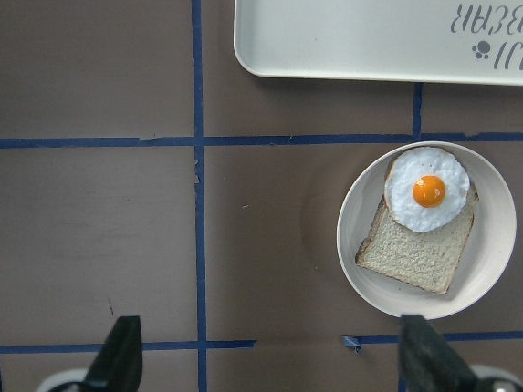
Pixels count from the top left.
How far forward of the tool tip is the orange yolk at (428, 189), along the tool axis in m?

around 0.283 meters

What's the forward offset of the plate at (487, 251) from the fingertips along the tool axis in m?

around 0.310 meters

left or right of the gripper, the bread at (418, 259)?

right

How far past the fingertips, in the pointing direction, is the bread at (418, 259) in m?

around 0.303 meters

Is the target, the plate at (487, 251), left or right of where the fingers are?

right

so is the orange yolk at (428, 189) left of the tool tip or what
Answer yes or no.

no

